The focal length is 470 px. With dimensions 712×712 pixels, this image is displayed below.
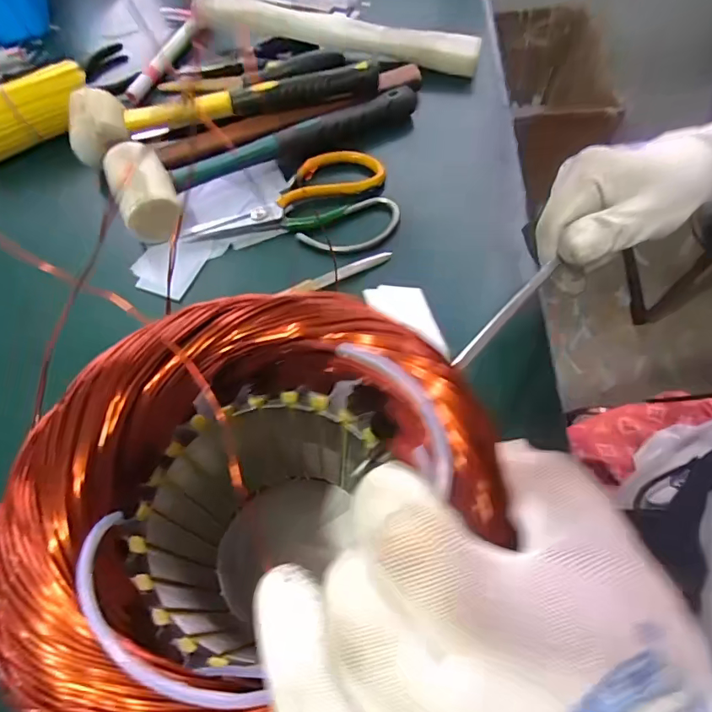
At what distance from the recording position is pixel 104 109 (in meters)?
0.44

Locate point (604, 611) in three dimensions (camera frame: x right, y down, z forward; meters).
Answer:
(0.051, 0.052, 0.093)

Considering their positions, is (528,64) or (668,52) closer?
(528,64)

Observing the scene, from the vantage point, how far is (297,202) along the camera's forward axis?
425 mm

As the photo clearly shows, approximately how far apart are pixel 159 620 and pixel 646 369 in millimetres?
1249

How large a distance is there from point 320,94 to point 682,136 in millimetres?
306

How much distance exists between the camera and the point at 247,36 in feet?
1.73

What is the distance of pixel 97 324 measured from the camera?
39.0 centimetres

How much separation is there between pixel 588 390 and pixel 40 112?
1141mm

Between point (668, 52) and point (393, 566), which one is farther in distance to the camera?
point (668, 52)

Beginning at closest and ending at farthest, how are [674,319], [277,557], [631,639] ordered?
[631,639], [277,557], [674,319]

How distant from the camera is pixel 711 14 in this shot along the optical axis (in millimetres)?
1348

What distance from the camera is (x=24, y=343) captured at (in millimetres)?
381

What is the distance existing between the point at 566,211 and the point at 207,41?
0.48 meters

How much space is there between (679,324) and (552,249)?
1.27 metres

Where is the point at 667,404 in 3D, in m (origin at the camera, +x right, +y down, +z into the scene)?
(0.297, 0.048, 0.451)

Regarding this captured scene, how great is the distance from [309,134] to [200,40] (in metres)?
0.23

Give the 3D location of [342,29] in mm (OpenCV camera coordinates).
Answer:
(-15, -327, 504)

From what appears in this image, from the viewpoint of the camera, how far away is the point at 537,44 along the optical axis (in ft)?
3.86

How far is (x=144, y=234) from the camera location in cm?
40.1

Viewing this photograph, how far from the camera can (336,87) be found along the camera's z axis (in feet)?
1.53

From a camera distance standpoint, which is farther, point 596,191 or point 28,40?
point 28,40

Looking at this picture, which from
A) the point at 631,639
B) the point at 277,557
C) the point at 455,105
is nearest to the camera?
the point at 631,639
